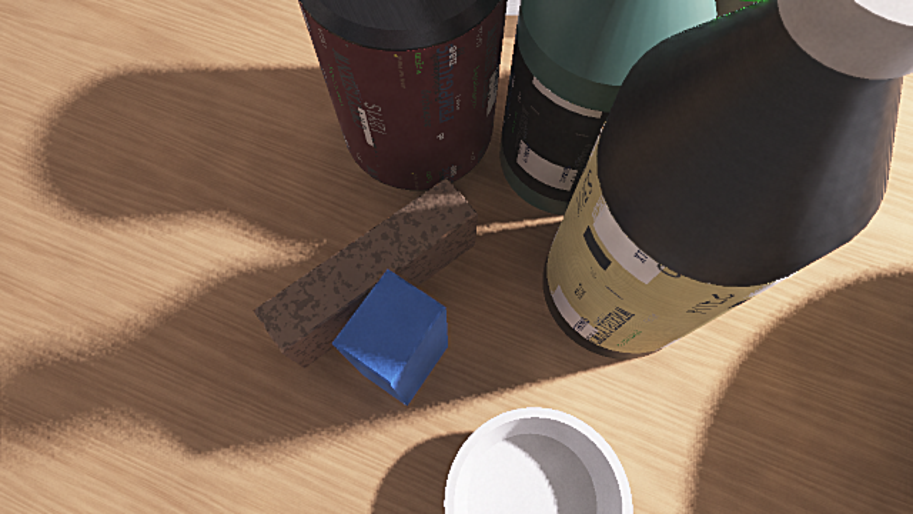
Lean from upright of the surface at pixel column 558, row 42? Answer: 33°
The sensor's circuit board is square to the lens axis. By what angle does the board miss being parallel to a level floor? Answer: 19°
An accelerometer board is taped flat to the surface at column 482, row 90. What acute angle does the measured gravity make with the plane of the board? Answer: 0°
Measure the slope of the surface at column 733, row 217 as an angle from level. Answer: 60°
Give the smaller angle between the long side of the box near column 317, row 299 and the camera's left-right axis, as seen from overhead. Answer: 37°
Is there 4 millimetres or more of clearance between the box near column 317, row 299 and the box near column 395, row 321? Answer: yes
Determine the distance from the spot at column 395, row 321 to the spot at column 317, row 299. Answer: 49 millimetres
